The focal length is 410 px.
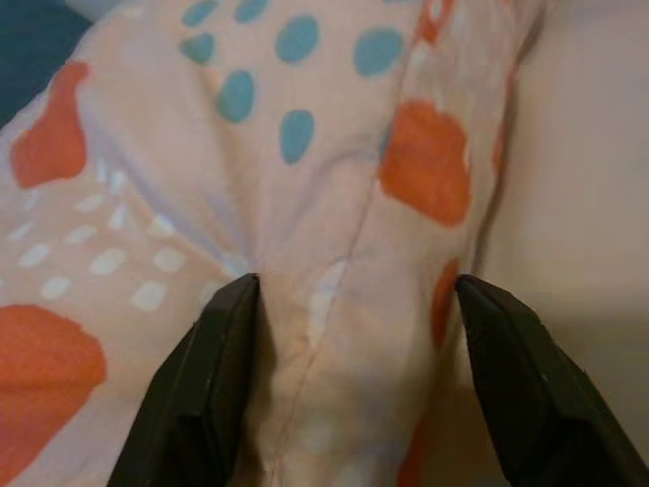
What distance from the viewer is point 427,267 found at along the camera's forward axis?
3.73 inches

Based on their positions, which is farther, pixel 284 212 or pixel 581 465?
pixel 284 212

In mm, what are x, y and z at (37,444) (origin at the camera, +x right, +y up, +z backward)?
(-65, -47, -93)

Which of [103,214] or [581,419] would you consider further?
[103,214]

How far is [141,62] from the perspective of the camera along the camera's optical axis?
132mm

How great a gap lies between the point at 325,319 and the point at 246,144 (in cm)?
5.4

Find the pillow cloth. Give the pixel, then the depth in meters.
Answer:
(335, 203), 0.094 meters

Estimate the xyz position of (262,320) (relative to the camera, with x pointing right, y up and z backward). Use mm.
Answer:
(-15, -20, -100)

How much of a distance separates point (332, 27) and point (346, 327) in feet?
0.248

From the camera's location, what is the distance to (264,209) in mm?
106

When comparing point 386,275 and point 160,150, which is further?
point 160,150

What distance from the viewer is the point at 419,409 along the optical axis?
0.293 ft

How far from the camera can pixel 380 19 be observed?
10.4 cm

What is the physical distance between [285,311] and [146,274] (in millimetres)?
42

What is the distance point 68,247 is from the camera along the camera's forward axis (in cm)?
12.0

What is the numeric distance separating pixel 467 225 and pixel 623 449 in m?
0.057

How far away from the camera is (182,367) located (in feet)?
0.244

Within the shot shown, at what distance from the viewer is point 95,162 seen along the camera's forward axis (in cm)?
13.1
